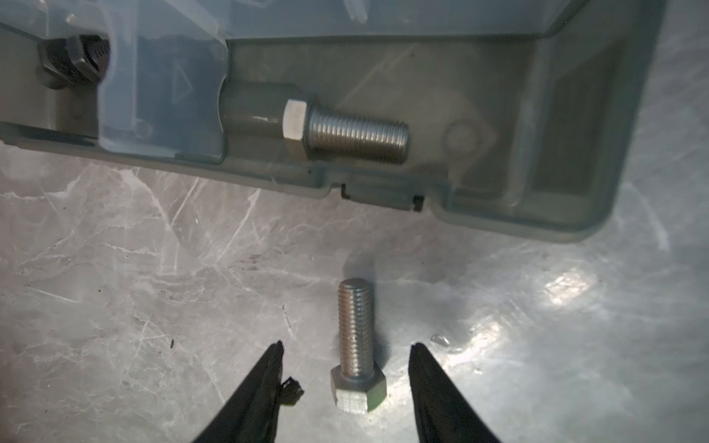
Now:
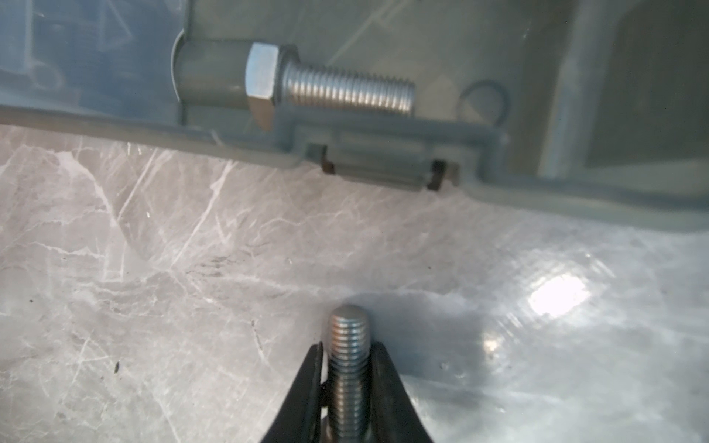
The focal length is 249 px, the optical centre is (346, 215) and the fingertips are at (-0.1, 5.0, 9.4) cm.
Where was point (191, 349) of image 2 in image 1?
[233, 328]
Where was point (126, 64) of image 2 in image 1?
[184, 107]
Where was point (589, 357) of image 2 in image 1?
[545, 331]
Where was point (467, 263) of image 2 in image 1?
[451, 259]
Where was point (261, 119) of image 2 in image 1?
[291, 149]
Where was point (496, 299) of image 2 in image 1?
[474, 286]
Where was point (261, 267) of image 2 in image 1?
[290, 262]
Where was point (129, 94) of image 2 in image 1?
[187, 131]
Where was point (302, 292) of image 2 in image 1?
[322, 282]
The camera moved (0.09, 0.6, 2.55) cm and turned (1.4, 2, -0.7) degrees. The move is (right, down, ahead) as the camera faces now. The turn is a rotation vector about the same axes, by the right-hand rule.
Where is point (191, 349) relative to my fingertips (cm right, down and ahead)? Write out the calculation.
In image 1: (233, 328)
Lens distortion: small
Without the rotation = (233, 328) rotated by (-1.4, -2, 0.7) degrees = (219, 336)
Parallax in x = 219 - 191 = 28 px
Pixels from centre = 219 - 346 = -127 px
Depth = (focal length × move right - pixels from centre × move ahead) / parallax = (249 × 0.09 - (-127) × 2.55) / 28 = (22.41 - (-323.85)) / 28 = 346.26 / 28 = 12.4 cm
Right of the camera ≈ -7.7 cm
Down from the camera ≈ 6.3 cm
Offset = (right, down, depth) - fingertips = (-7.7, 6.3, 12.4) - (-0.1, 5.0, 9.4) = (-7.6, 1.3, 3.0) cm
Between the fingers? no
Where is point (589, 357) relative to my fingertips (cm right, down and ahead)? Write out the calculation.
In image 1: (545, 331)
Lens distortion: small
Without the rotation = (545, 331) rotated by (-1.4, -2, 0.7) degrees = (532, 338)
Parallax in x = 532 - 589 = -57 px
Pixels from centre = 532 - 346 = 186 px
Depth = (focal length × move right - pixels from centre × move ahead) / parallax = (249 × 0.09 - 186 × 2.55) / (-57) = (22.41 - 474.3) / (-57) = -451.89 / (-57) = 7.9 cm
Right of the camera ≈ 7.8 cm
Down from the camera ≈ 4.3 cm
Offset = (right, down, depth) - fingertips = (7.8, 4.3, 7.9) - (-0.1, 5.0, 9.4) = (7.9, -0.7, -1.5) cm
Between the fingers? no
